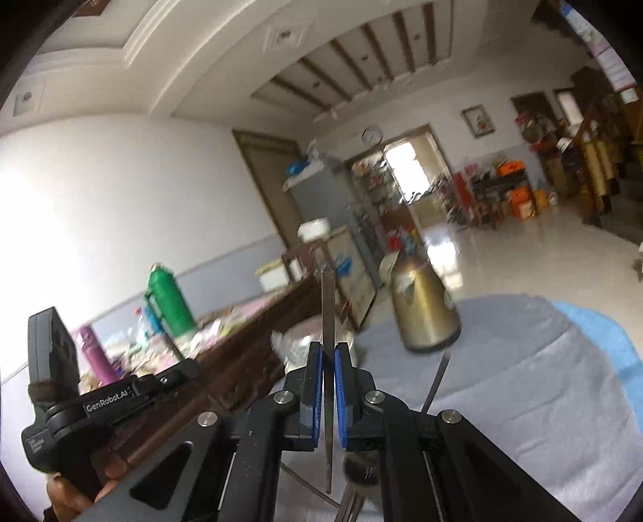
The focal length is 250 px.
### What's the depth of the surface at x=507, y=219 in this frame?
roughly 3.12 m

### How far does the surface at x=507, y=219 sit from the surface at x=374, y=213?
roughly 2.29 m

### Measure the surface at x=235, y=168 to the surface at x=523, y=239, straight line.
roughly 3.32 m

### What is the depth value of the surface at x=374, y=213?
roughly 3.85 m

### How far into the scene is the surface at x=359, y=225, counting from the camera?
roughly 2.93 m

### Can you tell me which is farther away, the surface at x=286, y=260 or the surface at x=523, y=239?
the surface at x=523, y=239

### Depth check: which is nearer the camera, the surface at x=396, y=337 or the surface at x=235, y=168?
the surface at x=396, y=337

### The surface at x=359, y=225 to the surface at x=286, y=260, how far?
roughly 1.45 m

